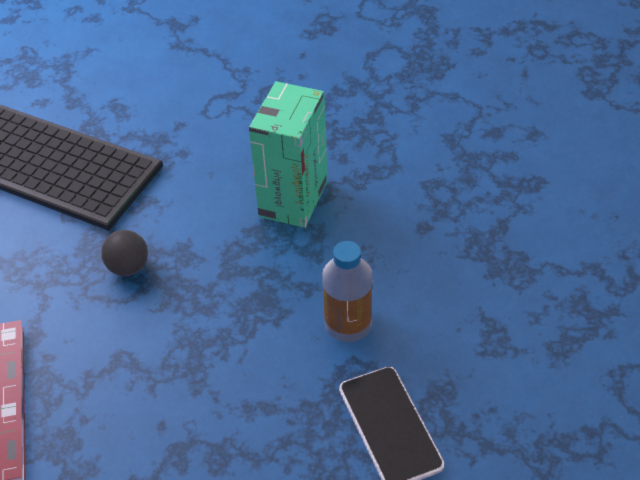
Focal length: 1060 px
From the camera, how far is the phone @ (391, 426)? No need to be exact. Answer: 1.1 m.
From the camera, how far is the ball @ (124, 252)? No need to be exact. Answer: 1.3 m.
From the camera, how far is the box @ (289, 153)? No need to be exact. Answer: 1.3 m.
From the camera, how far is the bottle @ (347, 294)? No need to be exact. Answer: 1.2 m.
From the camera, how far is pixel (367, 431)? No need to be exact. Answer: 1.1 m.
